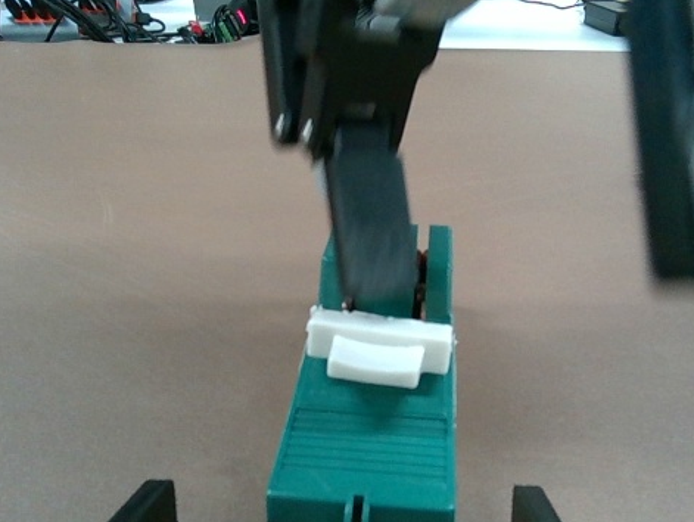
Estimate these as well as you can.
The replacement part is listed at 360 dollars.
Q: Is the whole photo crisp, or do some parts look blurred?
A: Some parts look blurred, such as the dark shape at the right edge.
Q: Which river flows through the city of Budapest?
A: The Danube
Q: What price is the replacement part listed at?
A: 360 dollars
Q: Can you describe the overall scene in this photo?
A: A green device with a white piece across it sits on a plain brownish surface, with a black mechanical part reaching down to it from above. Dark gripper-like parts show at the edges. Cables and some electronics are visible in the background at the top.
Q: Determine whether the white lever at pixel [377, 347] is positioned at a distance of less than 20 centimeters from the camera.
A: Yep
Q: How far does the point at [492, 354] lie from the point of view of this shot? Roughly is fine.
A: 21 centimeters
